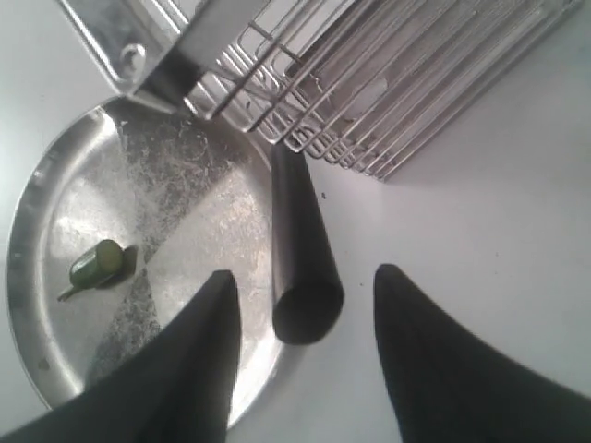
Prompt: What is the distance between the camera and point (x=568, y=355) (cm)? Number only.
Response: 24

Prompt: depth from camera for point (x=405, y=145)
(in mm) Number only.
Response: 288

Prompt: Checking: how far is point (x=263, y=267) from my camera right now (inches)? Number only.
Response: 13

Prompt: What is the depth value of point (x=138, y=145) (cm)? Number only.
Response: 38

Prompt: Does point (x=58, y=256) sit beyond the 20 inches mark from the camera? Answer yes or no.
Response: No

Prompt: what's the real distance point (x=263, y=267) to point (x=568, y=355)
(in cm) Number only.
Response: 19

